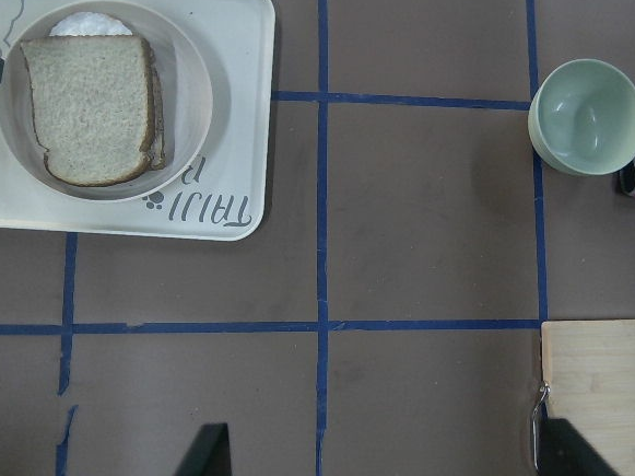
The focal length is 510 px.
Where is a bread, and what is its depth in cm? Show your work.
Location: (96, 101)
Edges: (85, 36), (109, 184)
Size in pixels = √((109 − 85)² + (184 − 36)²) = 150 px
Real size ≈ 13.6 cm
Depth = focal length × real size / size in pixels = 510 × 13.6 / 150 = 46.2 cm
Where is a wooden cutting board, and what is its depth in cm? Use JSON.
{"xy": [616, 374], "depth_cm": 53.3}
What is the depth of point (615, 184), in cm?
56.3
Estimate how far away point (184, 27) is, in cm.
52.2
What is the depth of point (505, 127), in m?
0.553
